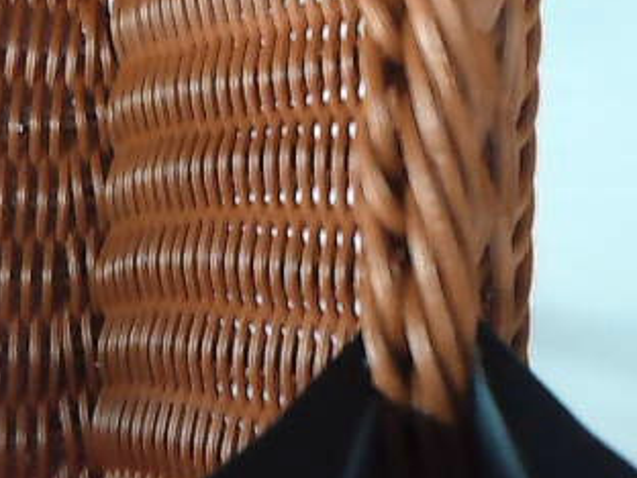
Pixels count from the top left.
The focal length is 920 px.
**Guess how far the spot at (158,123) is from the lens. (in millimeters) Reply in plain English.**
Approximately 256 millimetres.

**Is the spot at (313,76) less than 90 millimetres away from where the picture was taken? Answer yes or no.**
no

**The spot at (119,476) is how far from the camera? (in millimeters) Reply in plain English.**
259 millimetres, roughly.

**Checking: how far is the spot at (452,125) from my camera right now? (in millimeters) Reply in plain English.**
It's about 110 millimetres away.

